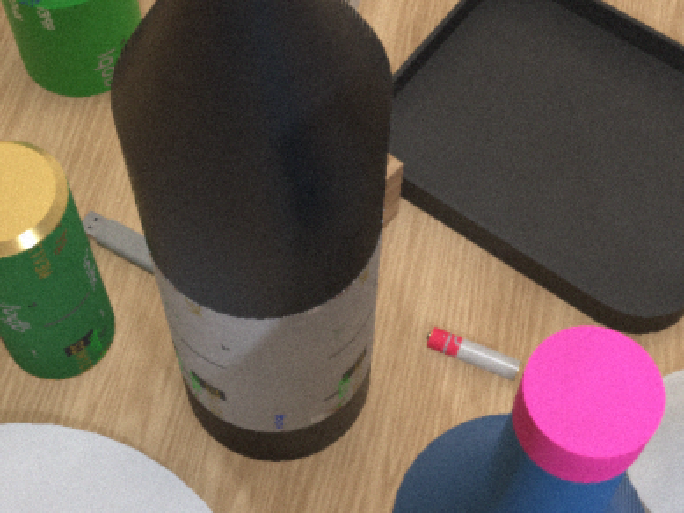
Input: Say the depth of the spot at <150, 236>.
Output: The spot at <150, 236> sits about 16.6 inches away.
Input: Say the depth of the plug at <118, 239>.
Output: The plug at <118, 239> sits about 24.2 inches away.
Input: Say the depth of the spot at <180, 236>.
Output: The spot at <180, 236> sits about 15.6 inches away.
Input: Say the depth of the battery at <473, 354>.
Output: The battery at <473, 354> sits about 23.1 inches away.
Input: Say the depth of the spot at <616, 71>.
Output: The spot at <616, 71> sits about 26.5 inches away.
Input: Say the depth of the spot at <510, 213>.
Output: The spot at <510, 213> sits about 24.8 inches away.
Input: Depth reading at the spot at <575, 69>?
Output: 26.5 inches from the camera.
